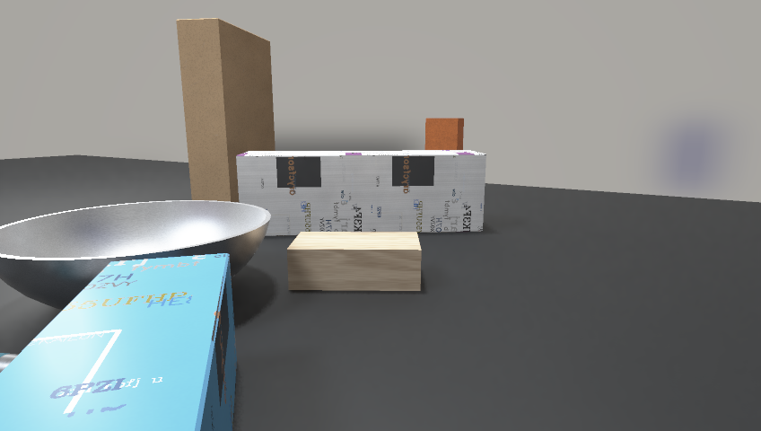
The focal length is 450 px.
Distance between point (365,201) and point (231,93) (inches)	9.0 in
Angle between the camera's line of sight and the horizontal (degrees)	12°
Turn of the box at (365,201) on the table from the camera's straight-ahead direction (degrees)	85°
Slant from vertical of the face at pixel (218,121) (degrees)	0°
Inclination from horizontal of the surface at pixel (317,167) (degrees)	90°
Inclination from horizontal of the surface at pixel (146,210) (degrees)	72°
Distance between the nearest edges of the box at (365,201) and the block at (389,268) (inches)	3.6 in
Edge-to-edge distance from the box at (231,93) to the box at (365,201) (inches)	3.2 in
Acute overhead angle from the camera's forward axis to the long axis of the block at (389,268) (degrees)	89°
